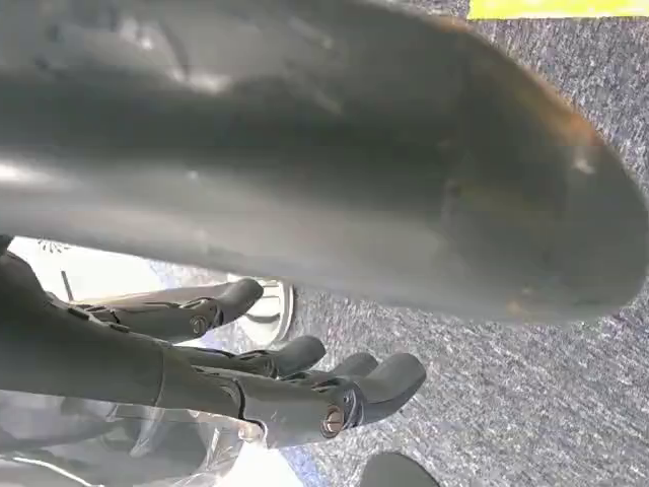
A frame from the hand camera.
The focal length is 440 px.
Is the gap between the camera and pixel <592, 355> smaller than 1000 mm? Yes
delta depth pixel <503, 359> vs pixel <606, 59>? Roughly is fine. Around 144 mm
Not the pixel distance, the real one: how far is pixel <592, 355> from pixel <548, 369>? Roughly is fine. Around 67 mm
